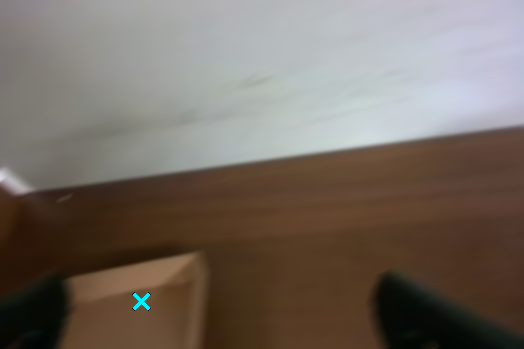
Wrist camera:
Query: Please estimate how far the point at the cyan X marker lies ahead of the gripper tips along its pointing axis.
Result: 260 mm in the pointing direction.
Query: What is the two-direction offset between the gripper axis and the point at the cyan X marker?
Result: You'd go 121 mm left and 295 mm down.
